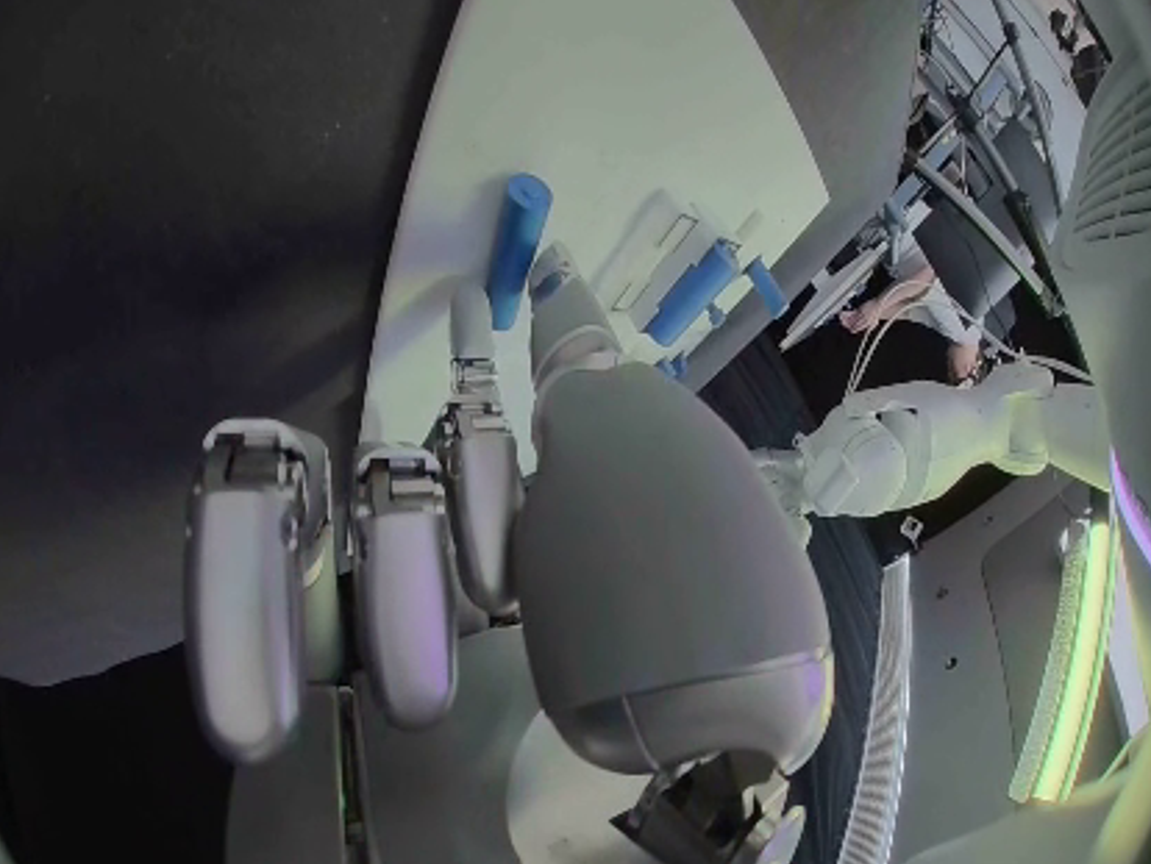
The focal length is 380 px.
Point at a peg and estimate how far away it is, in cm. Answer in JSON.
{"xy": [518, 245], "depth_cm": 11.2}
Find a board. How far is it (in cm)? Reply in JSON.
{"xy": [582, 48], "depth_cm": 8.5}
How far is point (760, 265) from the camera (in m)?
0.268
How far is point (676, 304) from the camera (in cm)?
20.1
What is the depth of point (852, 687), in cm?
135.1
